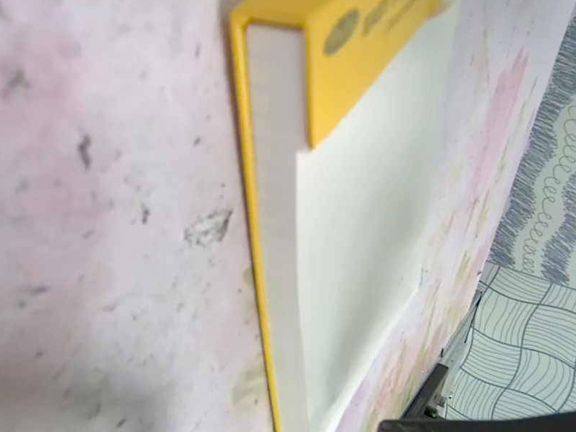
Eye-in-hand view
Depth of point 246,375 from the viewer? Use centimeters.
about 13cm

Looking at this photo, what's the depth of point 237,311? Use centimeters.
about 11cm

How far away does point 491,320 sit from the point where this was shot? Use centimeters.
about 73cm

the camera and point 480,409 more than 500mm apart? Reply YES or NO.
YES

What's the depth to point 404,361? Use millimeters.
about 347mm

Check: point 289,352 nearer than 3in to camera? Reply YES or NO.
NO

